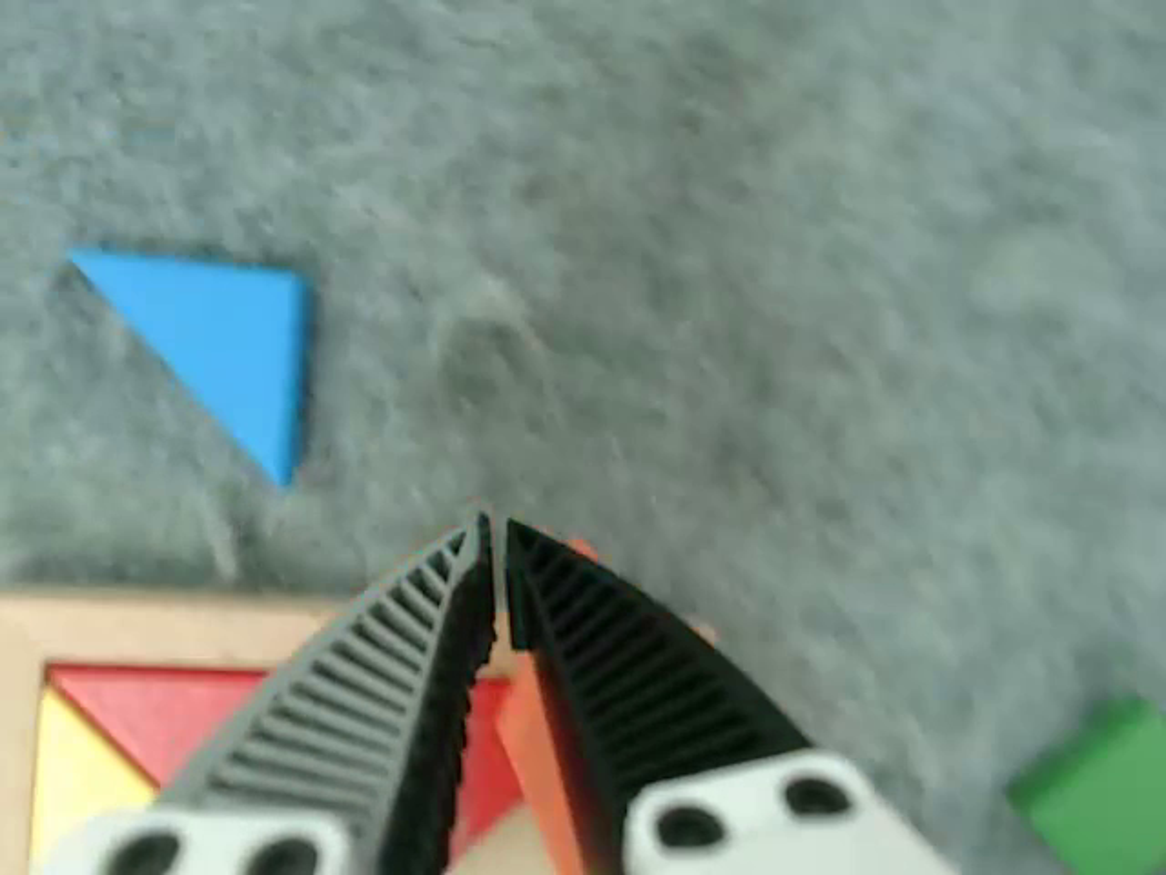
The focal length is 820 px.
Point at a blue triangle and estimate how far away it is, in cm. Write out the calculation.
Location: (221, 336)
Endpoints: (176, 371), (287, 268)
Apparent size = sqrt((287 - 176)^2 + (371 - 268)^2) = 151 px
Real size: about 2.4 cm
Depth = focal length * real size / apparent size = 820 * 2.4 / 151 = 13.0 cm
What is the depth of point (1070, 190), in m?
0.178
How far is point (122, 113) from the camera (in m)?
0.134
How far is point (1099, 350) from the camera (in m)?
0.181
